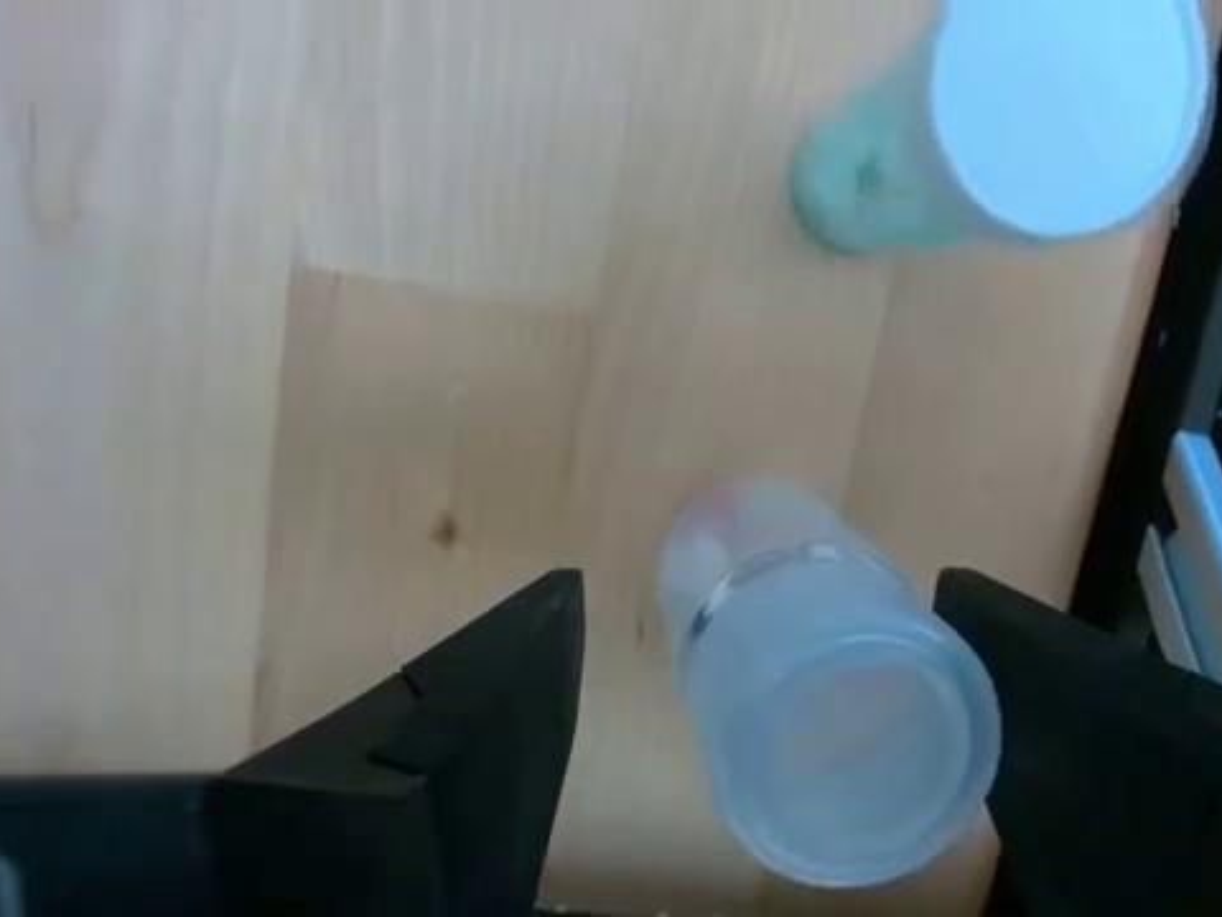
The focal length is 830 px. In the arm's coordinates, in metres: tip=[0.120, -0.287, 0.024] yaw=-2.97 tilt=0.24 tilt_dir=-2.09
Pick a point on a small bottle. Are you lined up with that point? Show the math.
Small bottle: at (838, 691)
Going straight down, the gripper lands at: (756, 610)
Error right in the image ~ 0.000 m
Error up in the image ~ 0.002 m
Image right, in the arm's axes = (cos(yaw), sin(yaw)) = (cos(-2.97), sin(-2.97)) = (-0.985, -0.171)
Image up, in the arm's axes = (-sin(yaw), cos(yaw)) = (0.171, -0.985)
Move = error right * image right + error up * image up = 0.000 * (-0.985, -0.171) + 0.002 * (0.171, -0.985) = (0.000, -0.002) m
Goal = tip + move = (0.120, -0.287) + (0.000, -0.002) = (0.120, -0.289) m
Length of the move = sqrt(0.000**2 + (-0.002)**2) = 0.002 m
Lined up (within 0.02 m)? 0.002 < 0.02, so yes
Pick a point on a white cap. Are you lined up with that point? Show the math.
White cap: at (1070, 77)
Going straight down, the gripper lands at: (756, 610)
Error right in the image ~ 0.019 m
Error up in the image ~ 0.058 m
Image right, in the arm's axes = (cos(yaw), sin(yaw)) = (cos(-2.97), sin(-2.97)) = (-0.985, -0.171)
Image up, in the arm's axes = (-sin(yaw), cos(yaw)) = (0.171, -0.985)
Move = error right * image right + error up * image up = 0.019 * (-0.985, -0.171) + 0.058 * (0.171, -0.985) = (-0.009, -0.060) m
Goal = tip + move = (0.120, -0.287) + (-0.009, -0.060) = (0.111, -0.347) m
Length of the move = sqrt((-0.009)**2 + (-0.060)**2) = 0.061 m
Lined up (within 0.02 m)? 0.061 >= 0.02, so no
